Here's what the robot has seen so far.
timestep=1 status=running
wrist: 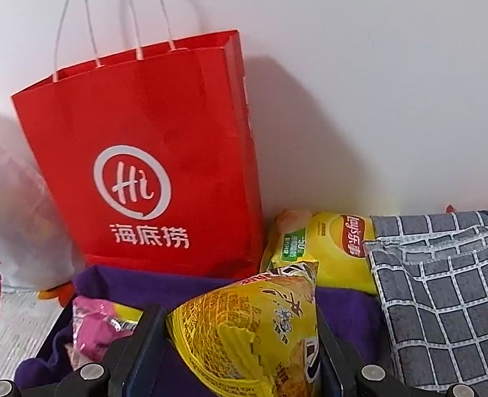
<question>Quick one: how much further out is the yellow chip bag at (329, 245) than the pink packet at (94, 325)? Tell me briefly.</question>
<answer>My estimate is 9.4 cm.</answer>
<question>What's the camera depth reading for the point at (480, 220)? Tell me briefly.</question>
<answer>The depth is 31.8 cm.</answer>
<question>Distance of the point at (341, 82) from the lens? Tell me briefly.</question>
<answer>Its depth is about 32.6 cm.</answer>
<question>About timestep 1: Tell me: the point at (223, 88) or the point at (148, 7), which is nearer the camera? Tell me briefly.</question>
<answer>Looks like the point at (223, 88).</answer>
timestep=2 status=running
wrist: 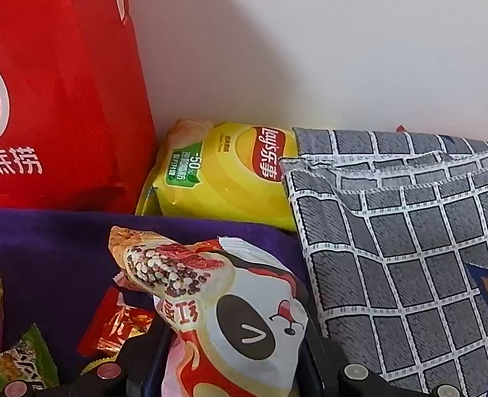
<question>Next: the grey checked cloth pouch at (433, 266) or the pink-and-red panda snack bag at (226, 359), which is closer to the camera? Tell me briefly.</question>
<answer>Should be the pink-and-red panda snack bag.</answer>
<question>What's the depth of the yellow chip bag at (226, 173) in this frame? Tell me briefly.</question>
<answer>It's 26.2 cm away.</answer>
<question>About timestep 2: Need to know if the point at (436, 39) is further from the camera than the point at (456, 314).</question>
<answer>yes</answer>
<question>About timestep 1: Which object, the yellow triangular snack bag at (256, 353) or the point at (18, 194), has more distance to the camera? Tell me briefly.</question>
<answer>The point at (18, 194), it's more distant.</answer>
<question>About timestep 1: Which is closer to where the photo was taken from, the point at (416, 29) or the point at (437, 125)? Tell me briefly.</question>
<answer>The point at (416, 29) is nearer the lens.</answer>
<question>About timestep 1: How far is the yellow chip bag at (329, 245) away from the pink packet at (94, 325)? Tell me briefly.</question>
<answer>Close to 26.3 cm.</answer>
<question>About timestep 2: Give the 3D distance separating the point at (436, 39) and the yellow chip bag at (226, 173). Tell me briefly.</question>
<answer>25.7 cm or so.</answer>
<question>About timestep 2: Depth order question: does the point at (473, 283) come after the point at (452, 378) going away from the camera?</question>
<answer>yes</answer>
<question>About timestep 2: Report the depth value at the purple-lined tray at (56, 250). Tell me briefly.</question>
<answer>Its depth is about 24.3 cm.</answer>
